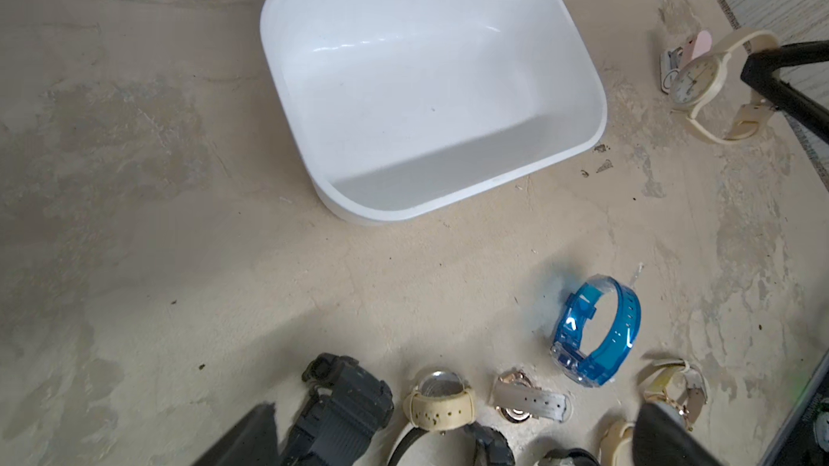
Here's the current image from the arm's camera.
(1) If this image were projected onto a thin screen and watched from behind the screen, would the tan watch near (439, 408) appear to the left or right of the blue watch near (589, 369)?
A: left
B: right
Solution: B
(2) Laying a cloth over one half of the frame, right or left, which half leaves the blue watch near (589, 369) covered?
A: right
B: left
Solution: A
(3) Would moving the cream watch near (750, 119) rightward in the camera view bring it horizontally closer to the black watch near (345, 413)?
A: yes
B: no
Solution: B
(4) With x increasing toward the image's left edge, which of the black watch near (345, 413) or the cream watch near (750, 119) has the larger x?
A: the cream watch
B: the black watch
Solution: B
